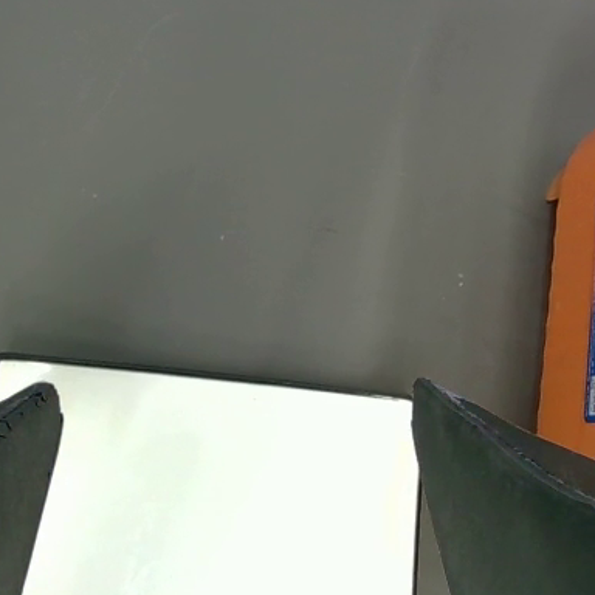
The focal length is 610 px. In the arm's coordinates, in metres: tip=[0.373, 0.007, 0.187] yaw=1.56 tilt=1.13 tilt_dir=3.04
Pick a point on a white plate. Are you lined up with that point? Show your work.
White plate: pixel (206, 550)
Going straight down, the gripper lands at: (175, 433)
Error right in the picture ≈ 0.018 m
Error up in the picture ≈ -0.056 m
Picture right, in the arm's axes = (cos(yaw), sin(yaw)) = (cos(1.56), sin(1.56)) = (0.011, 1.000)
Picture up, in the arm's axes = (-sin(yaw), cos(yaw)) = (-1.000, 0.011)
Move = error right · picture right + error up · picture up = 0.018 · (0.011, 1.000) + (-0.056) · (-1.000, 0.011) = (0.056, 0.017) m
Target = tip + move = (0.373, 0.007) + (0.056, 0.017) = (0.429, 0.024) m
Length of the move = √(0.056² + 0.017²) = 0.059 m
Lined up (within 0.02 m)? 0.059 ≥ 0.02, so no
